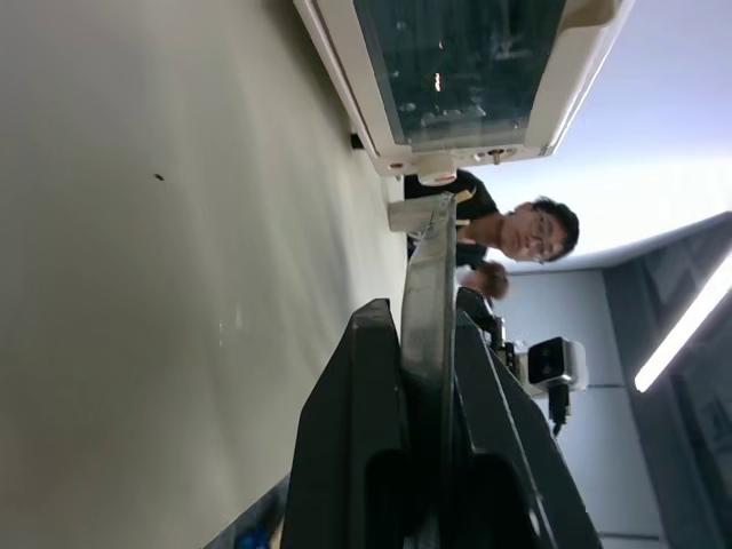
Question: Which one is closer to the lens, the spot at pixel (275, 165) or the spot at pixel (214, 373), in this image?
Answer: the spot at pixel (214, 373)

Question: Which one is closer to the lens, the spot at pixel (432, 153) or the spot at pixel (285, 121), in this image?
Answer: the spot at pixel (285, 121)

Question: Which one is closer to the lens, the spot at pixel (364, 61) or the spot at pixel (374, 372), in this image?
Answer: the spot at pixel (374, 372)

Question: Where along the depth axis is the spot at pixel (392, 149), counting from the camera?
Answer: 14.7 inches

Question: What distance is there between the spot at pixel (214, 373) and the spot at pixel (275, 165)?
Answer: 4.1 inches

